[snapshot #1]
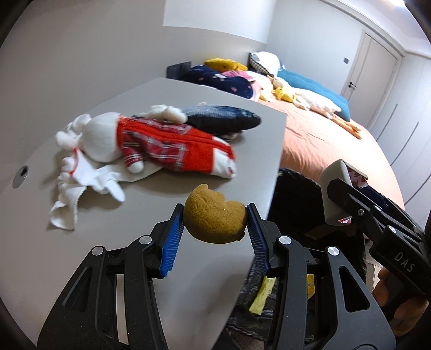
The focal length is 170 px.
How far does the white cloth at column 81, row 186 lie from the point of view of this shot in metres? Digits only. 0.158
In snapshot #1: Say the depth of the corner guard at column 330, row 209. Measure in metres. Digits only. 0.114
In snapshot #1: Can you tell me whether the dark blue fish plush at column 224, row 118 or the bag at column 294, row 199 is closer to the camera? dark blue fish plush
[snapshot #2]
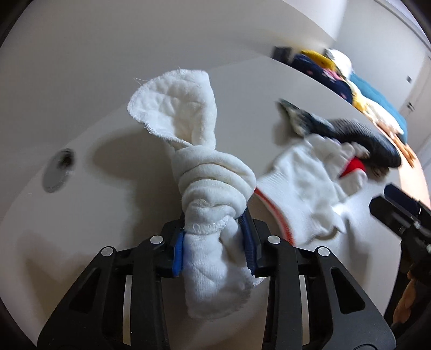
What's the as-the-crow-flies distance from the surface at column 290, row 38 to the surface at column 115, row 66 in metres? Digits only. 0.637
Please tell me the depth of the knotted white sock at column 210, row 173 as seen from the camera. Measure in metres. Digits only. 0.098
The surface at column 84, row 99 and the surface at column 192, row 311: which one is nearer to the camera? surface at column 192, row 311
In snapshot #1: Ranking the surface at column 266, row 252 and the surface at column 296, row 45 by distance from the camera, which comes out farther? surface at column 296, row 45
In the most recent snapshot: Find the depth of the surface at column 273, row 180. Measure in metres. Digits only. 0.153
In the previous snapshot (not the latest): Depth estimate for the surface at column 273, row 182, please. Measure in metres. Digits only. 0.272
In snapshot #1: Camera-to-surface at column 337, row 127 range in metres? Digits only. 1.265
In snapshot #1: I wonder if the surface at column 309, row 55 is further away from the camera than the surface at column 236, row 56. Yep
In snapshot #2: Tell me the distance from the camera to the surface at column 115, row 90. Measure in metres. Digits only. 0.185
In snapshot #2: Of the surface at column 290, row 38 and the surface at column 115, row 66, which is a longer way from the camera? surface at column 290, row 38
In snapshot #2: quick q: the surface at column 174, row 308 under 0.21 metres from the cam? Yep
